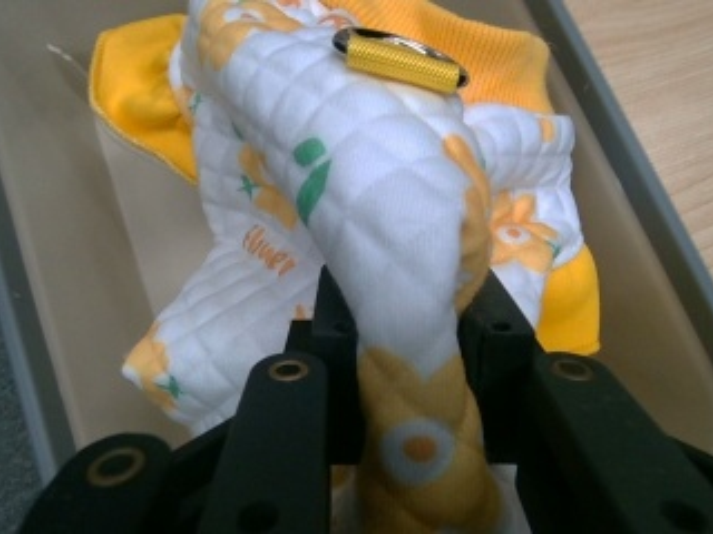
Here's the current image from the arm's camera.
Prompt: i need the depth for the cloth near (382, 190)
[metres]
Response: 0.079 metres

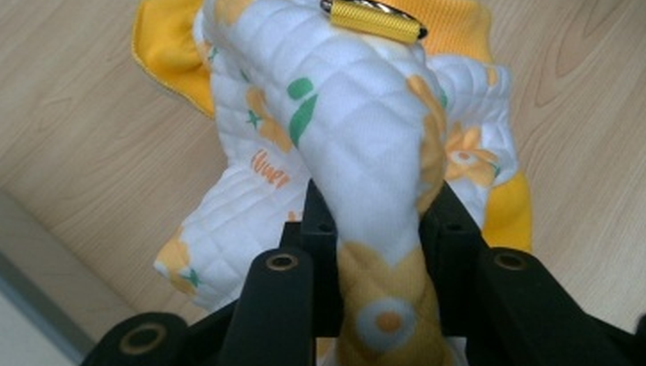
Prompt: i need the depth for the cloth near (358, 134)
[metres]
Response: 0.080 metres

